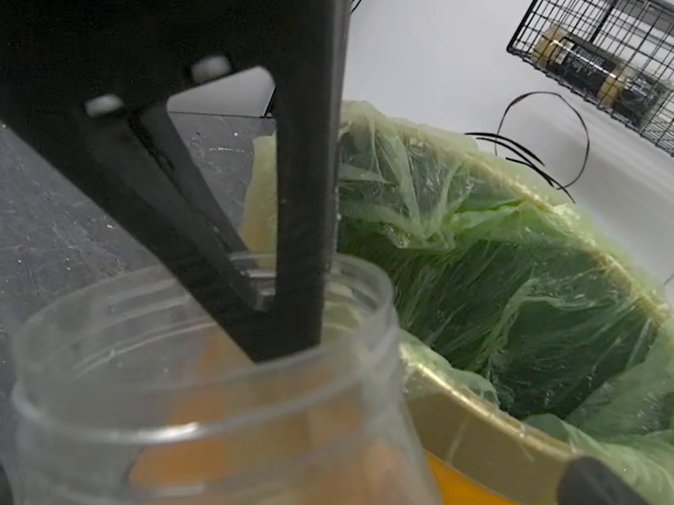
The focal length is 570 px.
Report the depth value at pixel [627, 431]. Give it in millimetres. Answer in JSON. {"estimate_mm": 281}
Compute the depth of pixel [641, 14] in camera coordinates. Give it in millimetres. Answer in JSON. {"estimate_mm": 583}
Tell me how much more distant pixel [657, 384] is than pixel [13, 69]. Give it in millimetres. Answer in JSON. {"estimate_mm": 196}
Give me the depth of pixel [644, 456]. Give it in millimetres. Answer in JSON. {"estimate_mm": 214}
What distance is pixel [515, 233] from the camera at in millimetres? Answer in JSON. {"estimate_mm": 376}
